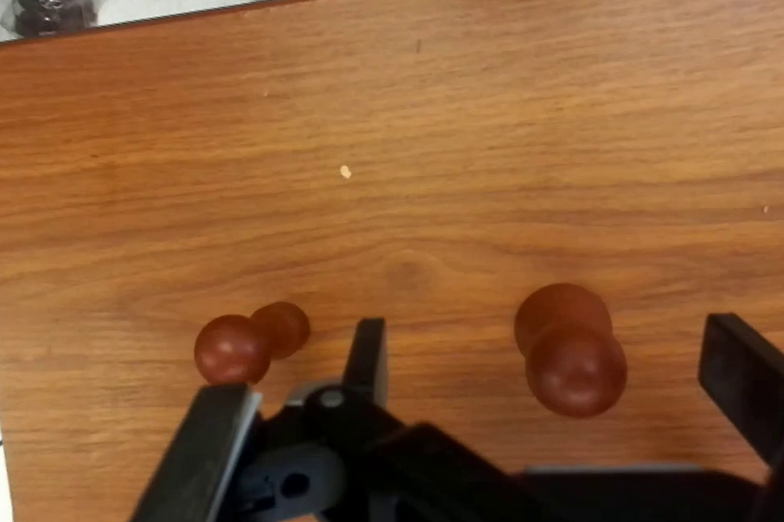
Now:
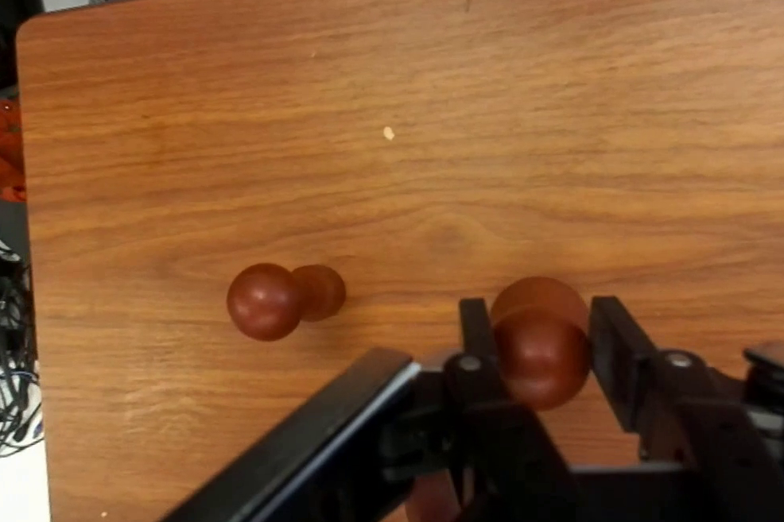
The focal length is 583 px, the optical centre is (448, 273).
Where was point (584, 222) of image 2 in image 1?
[536, 256]
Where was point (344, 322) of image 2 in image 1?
[311, 356]
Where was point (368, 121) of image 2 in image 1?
[325, 160]
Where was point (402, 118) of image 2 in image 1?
[358, 157]
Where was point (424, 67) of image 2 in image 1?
[377, 108]
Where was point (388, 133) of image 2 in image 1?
[345, 172]
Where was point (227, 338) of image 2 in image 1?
[195, 376]
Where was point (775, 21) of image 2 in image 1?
[708, 66]
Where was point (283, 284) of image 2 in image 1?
[250, 335]
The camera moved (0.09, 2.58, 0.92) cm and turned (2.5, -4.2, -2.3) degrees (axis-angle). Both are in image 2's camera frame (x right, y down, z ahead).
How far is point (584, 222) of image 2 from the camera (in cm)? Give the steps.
In image 1: (536, 256)
Lens distortion: small
With the camera's turn undone = (536, 256) rotated by (-2.5, 4.2, 2.3) degrees = (580, 286)
Disparity in y = 286 − 222 = 64 px
Pixels from centre = 286 − 273 = 13 px
Depth = (focal length × move down − pixels from centre × move ahead) ÷ disparity = (583 × 2.58 − 13 × 0.92) ÷ 64 = (1504.14 − 11.96) ÷ 64 = 1492.18 ÷ 64 = 23.3 cm
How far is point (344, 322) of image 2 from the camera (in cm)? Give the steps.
In image 1: (311, 356)
Lens distortion: small
With the camera's turn undone = (311, 356) rotated by (-2.5, 4.2, 2.3) degrees = (351, 376)
Disparity in y = 376 − 322 = 54 px
Pixels from centre = 376 − 273 = 103 px
Depth = (focal length × move down − pixels from centre × move ahead) ÷ disparity = (583 × 2.58 − 103 × 0.92) ÷ 54 = (1504.14 − 94.76) ÷ 54 = 1409.38 ÷ 54 = 26.1 cm
